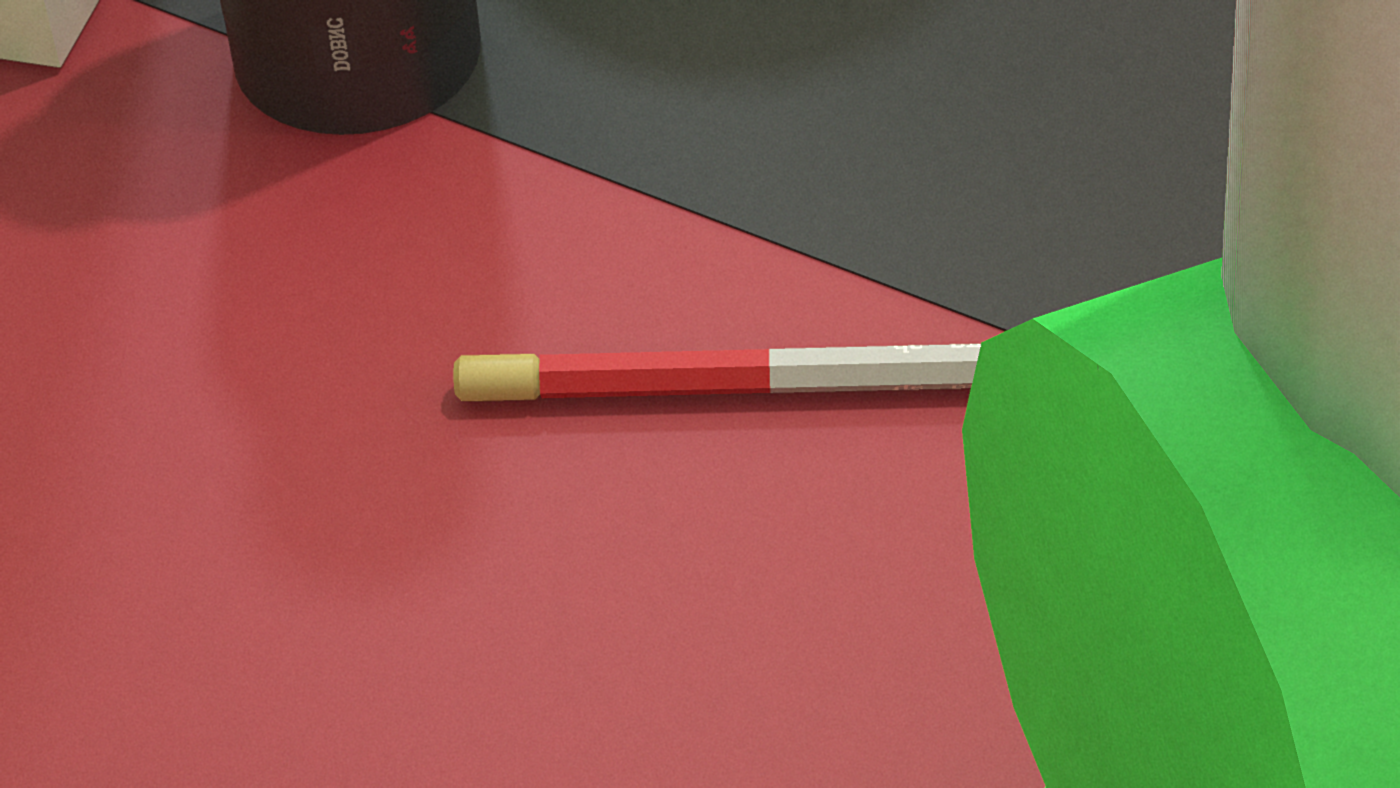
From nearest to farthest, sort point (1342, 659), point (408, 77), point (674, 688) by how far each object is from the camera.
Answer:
point (1342, 659), point (674, 688), point (408, 77)

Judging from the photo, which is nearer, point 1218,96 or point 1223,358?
point 1223,358

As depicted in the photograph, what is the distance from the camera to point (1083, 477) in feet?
1.059

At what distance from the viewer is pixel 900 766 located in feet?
1.528

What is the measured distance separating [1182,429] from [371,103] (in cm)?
28.0

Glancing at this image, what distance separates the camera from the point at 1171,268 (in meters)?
0.531

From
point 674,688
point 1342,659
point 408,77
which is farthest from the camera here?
point 408,77

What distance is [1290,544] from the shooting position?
29.4cm

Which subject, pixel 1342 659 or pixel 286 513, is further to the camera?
pixel 286 513

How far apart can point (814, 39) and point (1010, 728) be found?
0.155 meters

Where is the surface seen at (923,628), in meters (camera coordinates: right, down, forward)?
(0.034, 0.035, 0.483)

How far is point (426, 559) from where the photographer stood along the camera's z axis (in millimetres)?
496

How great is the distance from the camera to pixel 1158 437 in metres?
0.300

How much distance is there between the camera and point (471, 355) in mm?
515

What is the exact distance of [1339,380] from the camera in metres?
0.294

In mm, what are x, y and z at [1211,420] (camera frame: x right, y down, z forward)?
(48, 2, 301)

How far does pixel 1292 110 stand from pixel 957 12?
0.976ft

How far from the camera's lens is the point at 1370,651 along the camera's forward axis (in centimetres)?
29.2

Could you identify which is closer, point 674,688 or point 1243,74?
point 1243,74

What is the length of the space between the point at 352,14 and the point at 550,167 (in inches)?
1.71

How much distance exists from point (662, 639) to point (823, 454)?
44 millimetres

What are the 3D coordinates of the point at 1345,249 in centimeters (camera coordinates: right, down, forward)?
(5.7, -1.3, 28.3)
